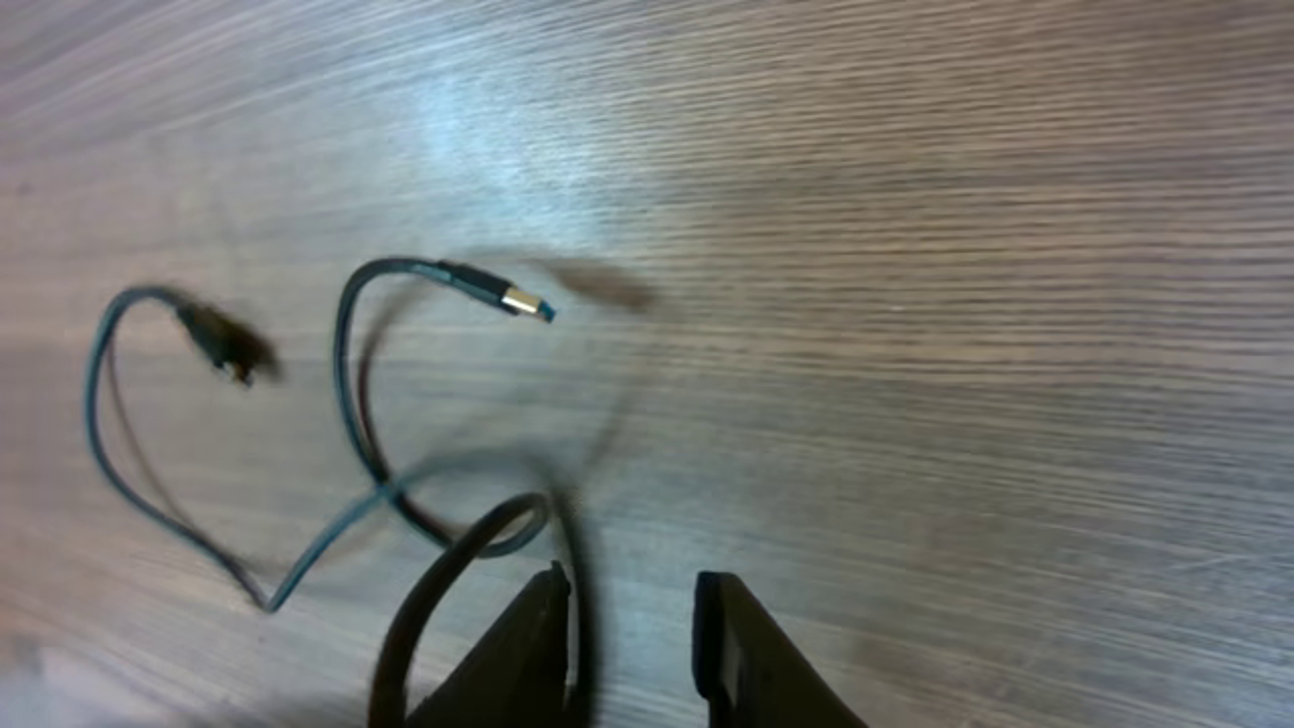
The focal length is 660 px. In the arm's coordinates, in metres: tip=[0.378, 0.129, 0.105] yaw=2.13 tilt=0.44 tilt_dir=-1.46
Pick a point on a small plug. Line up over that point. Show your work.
Small plug: at (235, 350)
Where the gripper would land: (792, 394)
Error right in the picture ≈ -0.254 m
Error up in the picture ≈ -0.012 m, after correcting for the viewing angle (in raw pixels, the point is above the landing spot)
Picture right, in the arm's axes = (cos(yaw), sin(yaw)) = (cos(2.13), sin(2.13)) = (-0.531, 0.848)
Picture up, in the arm's axes = (-sin(yaw), cos(yaw)) = (-0.848, -0.531)
Move = error right × picture right + error up × picture up = -0.254 × (-0.531, 0.848) + (-0.012) × (-0.848, -0.531) = (0.145, -0.209) m
Target = tip + move = (0.378, 0.129) + (0.145, -0.209) = (0.523, -0.080) m
Length of the move = √(0.145² + (-0.209)²) = 0.254 m
Lined up to begin with (within 0.02 m)? 0.254 ≥ 0.02, so no
